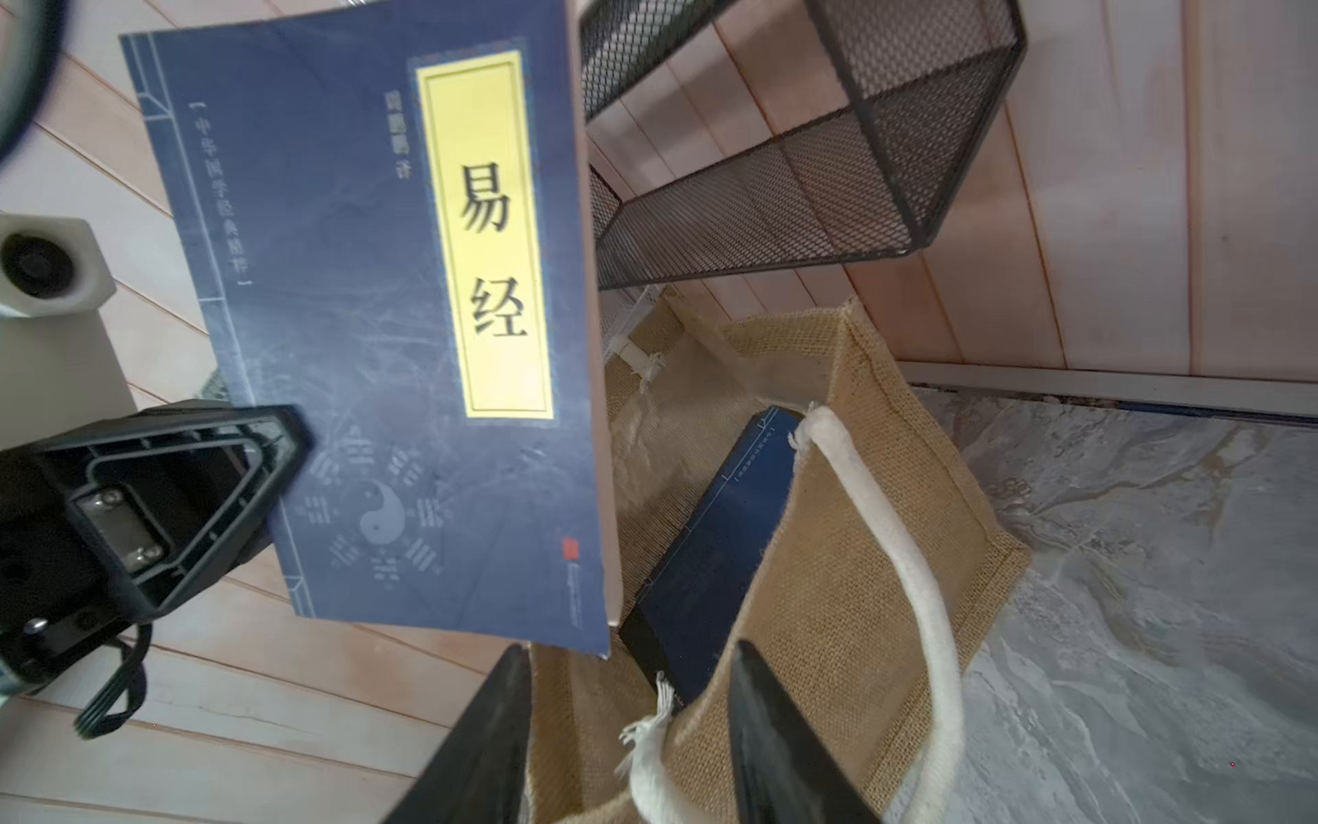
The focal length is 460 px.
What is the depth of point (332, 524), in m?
0.152
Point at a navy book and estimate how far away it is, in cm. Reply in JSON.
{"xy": [679, 622], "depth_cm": 33.9}
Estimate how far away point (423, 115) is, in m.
0.115
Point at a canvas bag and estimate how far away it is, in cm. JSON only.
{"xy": [826, 616], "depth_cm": 23.9}
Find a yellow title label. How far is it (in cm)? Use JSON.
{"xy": [473, 95], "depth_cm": 11.2}
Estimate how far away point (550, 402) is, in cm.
13.0
